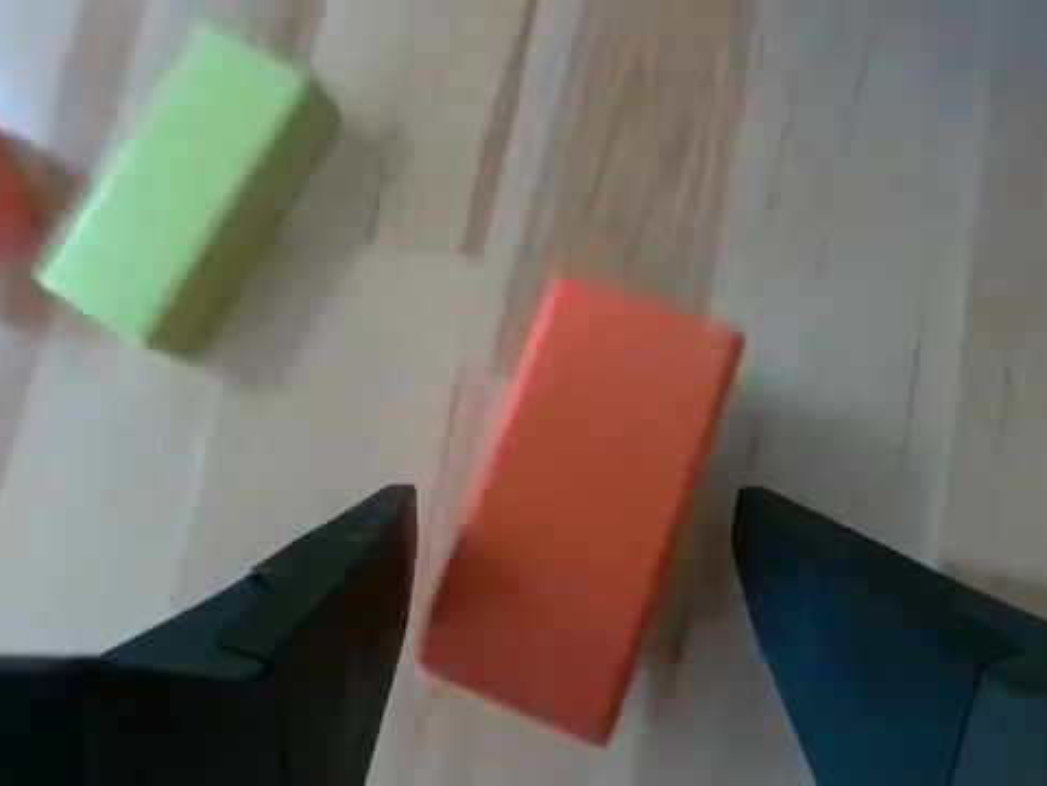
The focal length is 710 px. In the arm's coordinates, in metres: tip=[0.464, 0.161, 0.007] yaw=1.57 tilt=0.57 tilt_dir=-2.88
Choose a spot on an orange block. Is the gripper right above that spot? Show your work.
Orange block: at (559, 557)
Spot straight below the gripper: (589, 522)
Gap right in the image ~ -0.003 m
Gap up in the image ~ -0.005 m
Image right, in the arm's axes = (cos(yaw), sin(yaw)) = (cos(1.57), sin(1.57)) = (0.001, 1.000)
Image up, in the arm's axes = (-sin(yaw), cos(yaw)) = (-1.000, 0.001)
Move = gap right * image right + gap up * image up = -0.003 * (0.001, 1.000) + (-0.005) * (-1.000, 0.001) = (0.005, -0.003) m
Target = tip + move = (0.464, 0.161) + (0.005, -0.003) = (0.469, 0.158) m
Length of the move = sqrt(0.005**2 + (-0.003)**2) = 0.006 m
Lined up (within 0.02 m)? 0.006 < 0.02, so yes
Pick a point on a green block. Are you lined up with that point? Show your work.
Green block: at (173, 230)
Spot straight below the gripper: (589, 522)
Gap right in the image ~ -0.075 m
Gap up in the image ~ 0.054 m
Image right, in the arm's axes = (cos(yaw), sin(yaw)) = (cos(1.57), sin(1.57)) = (0.001, 1.000)
Image up, in the arm's axes = (-sin(yaw), cos(yaw)) = (-1.000, 0.001)
Move = gap right * image right + gap up * image up = -0.075 * (0.001, 1.000) + 0.054 * (-1.000, 0.001) = (-0.054, -0.075) m
Target = tip + move = (0.464, 0.161) + (-0.054, -0.075) = (0.410, 0.086) m
Length of the move = sqrt((-0.054)**2 + (-0.075)**2) = 0.092 m
Lined up (within 0.02 m)? 0.092 >= 0.02, so no
